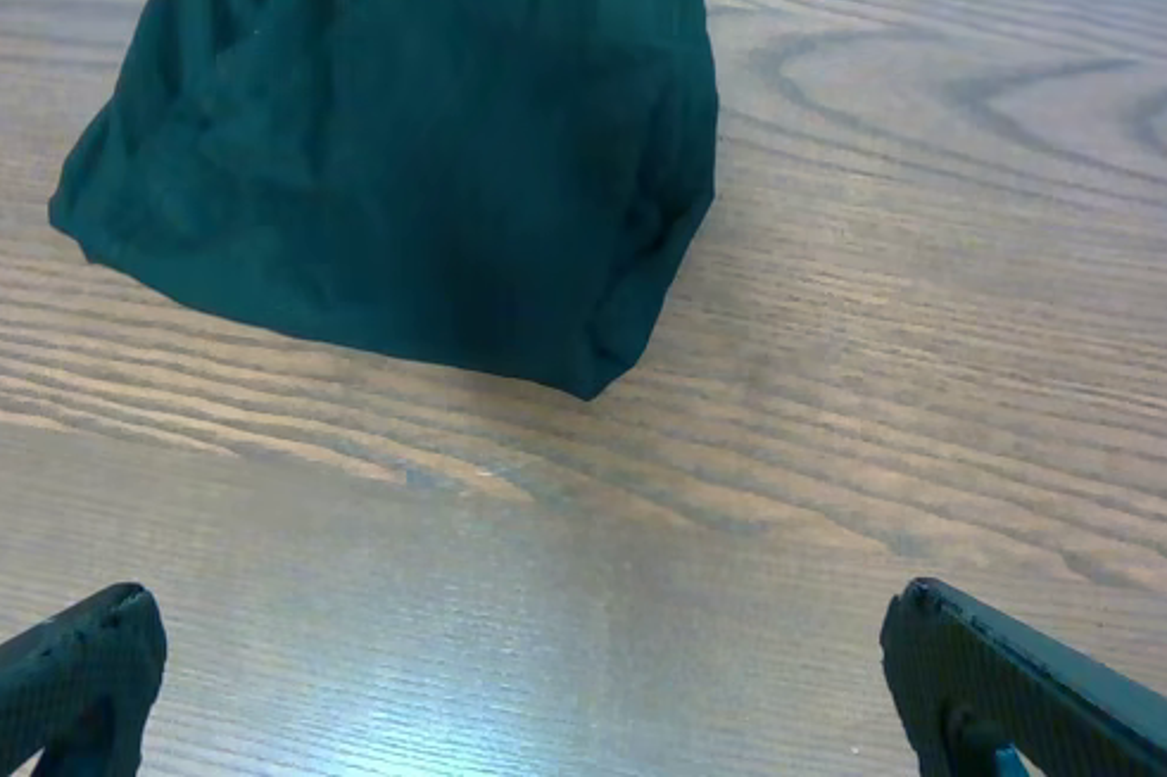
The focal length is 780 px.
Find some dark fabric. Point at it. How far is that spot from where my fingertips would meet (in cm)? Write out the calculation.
Where the fingertips would meet: at (518, 623), depth: about 9.5 cm
Dark fabric: at (390, 162), depth: about 37.0 cm
Ahead = object depth - fingertip depth = 37.0 - 9.5 = 27.5 cm
Right of the fingertips: about -6.4 cm
Down from the fingertips: about -12.4 cm
Straight-line distance = sqrt(ahead^2 + right^2 + down^2) = sqrt(27.5^2 + (-6.4)^2 + (-12.4)^2) = 30.8 cm
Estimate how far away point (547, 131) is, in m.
0.363
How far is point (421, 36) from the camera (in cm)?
38.3
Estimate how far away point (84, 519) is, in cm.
34.5
